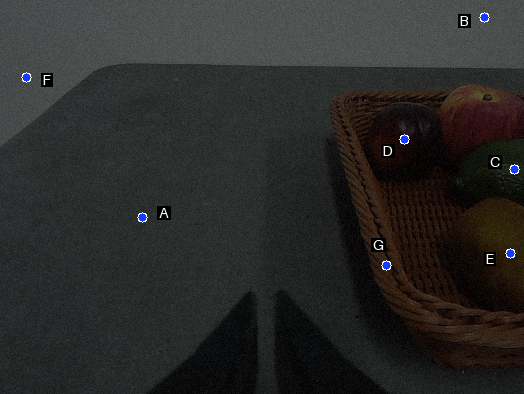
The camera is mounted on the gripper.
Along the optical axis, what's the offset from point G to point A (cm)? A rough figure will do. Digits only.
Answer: 14
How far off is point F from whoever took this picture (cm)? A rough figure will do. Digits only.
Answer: 72
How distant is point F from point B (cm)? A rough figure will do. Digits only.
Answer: 72
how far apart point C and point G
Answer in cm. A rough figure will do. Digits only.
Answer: 16
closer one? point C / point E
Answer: point E
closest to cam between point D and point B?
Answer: point D
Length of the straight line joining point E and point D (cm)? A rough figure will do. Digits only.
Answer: 14
